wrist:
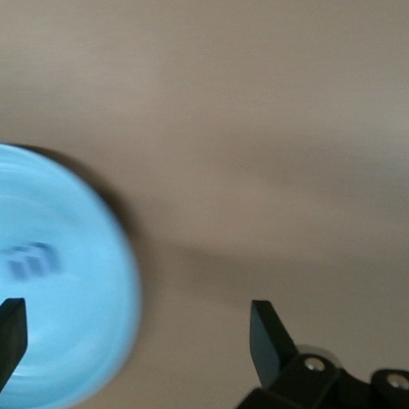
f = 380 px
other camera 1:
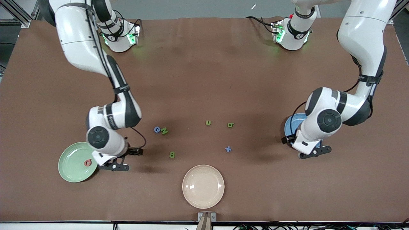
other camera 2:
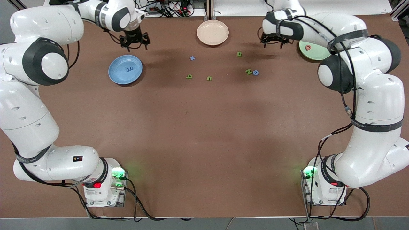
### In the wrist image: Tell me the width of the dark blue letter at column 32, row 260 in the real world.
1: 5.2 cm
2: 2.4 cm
2

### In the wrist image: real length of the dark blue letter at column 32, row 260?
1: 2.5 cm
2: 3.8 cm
2

